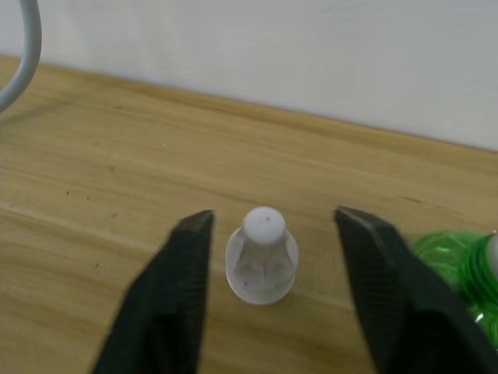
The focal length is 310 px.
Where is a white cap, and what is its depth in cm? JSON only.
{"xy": [250, 278], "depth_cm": 10.0}
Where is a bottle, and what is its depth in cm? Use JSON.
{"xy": [476, 280], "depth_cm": 8.7}
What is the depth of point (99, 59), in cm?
20.2
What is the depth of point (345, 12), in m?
0.146
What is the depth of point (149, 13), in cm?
16.9
